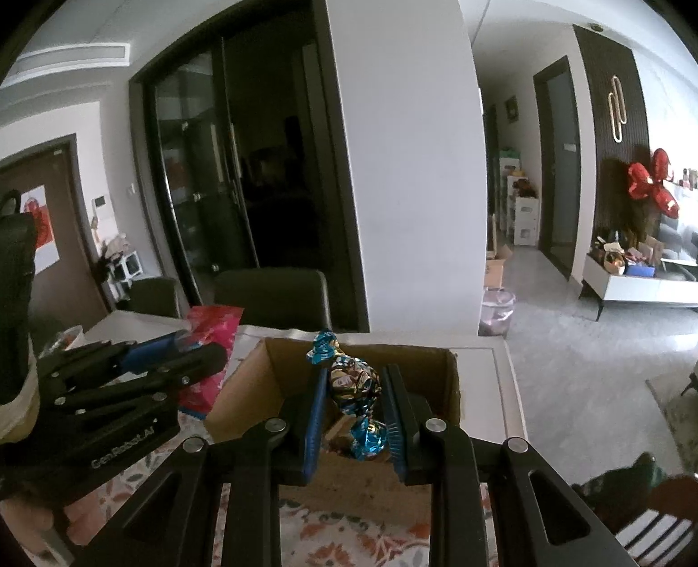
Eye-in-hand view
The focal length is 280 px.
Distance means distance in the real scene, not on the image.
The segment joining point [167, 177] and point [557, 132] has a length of 3.5 metres.
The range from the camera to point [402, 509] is 0.2 metres.
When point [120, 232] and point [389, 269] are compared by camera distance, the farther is point [120, 232].
